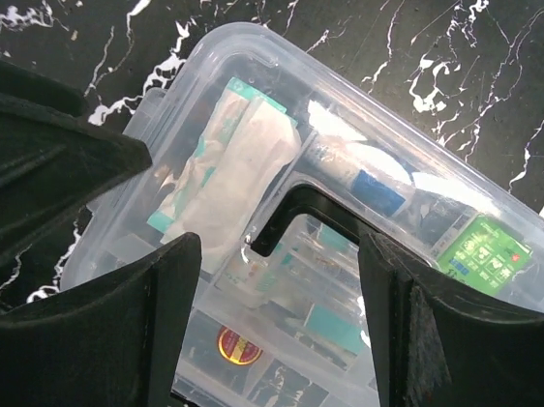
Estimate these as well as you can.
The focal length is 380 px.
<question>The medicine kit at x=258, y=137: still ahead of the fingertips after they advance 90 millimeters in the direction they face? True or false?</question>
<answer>False</answer>
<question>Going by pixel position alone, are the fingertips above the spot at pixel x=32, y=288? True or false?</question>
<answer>True.</answer>
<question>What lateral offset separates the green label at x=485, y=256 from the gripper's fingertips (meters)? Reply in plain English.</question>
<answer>Seen from the wrist camera, the green label at x=485, y=256 is offset from the fingertips by 0.095 meters right.</answer>
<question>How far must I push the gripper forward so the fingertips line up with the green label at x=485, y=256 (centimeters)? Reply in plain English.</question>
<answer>To be level with the green label at x=485, y=256, the gripper must still advance 0.7 centimeters.</answer>
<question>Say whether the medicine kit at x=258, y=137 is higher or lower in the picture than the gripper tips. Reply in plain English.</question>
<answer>In the picture, the medicine kit at x=258, y=137 appears higher than the gripper tips.</answer>
